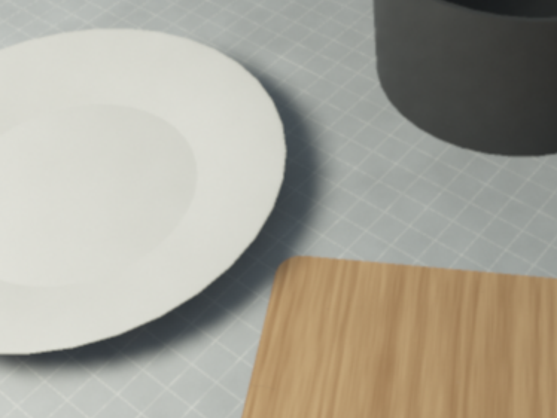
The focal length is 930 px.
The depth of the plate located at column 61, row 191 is 514 mm.
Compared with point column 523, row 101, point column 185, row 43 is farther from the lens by 90 mm.
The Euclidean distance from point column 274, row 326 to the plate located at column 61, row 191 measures 150 mm.
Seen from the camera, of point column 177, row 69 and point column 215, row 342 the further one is point column 177, row 69.
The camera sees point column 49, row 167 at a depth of 527 mm.
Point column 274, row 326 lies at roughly 447 mm from the camera.
